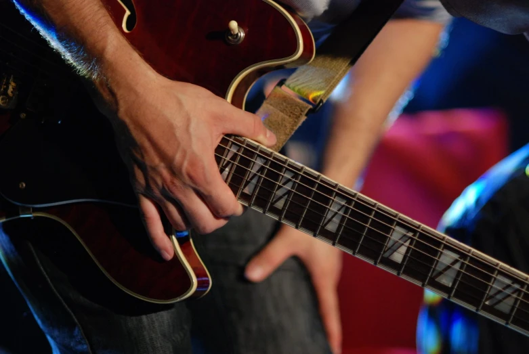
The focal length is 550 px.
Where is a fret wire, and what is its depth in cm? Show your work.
Position in the image: (259, 182)
Edge pixels: (250, 207), (260, 145)
Span in the image = √((260 - 250)² + (207 - 145)²) = 63 px
Actual span ≈ 5.4 cm
Distance from the camera = focal length · actual span / span in the image = 550 · 5.4 / 63 = 47.1 cm
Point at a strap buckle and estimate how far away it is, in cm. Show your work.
Position in the image: (314, 106)
Edge pixels: (278, 81), (319, 109)
Span in the image = √((319 - 278)² + (109 - 81)²) = 50 px
Actual span ≈ 4.6 cm
Distance from the camera = focal length · actual span / span in the image = 550 · 4.6 / 50 = 50.6 cm
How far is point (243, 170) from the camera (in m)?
0.471
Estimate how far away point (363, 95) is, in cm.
60.2
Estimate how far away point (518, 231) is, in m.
0.529
